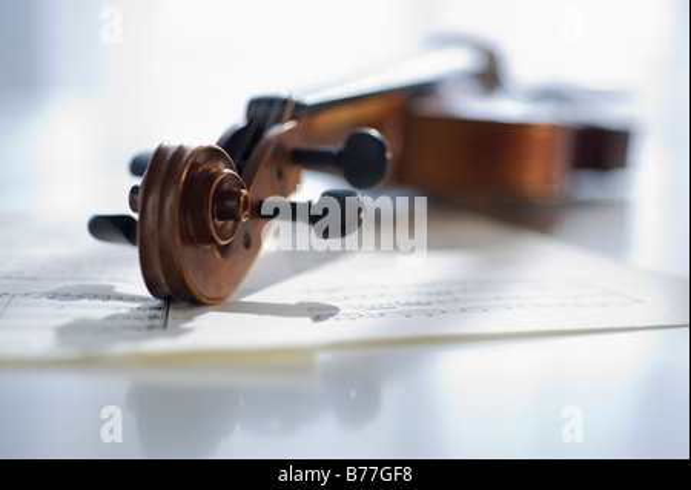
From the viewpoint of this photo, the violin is 50.4 centimetres away.
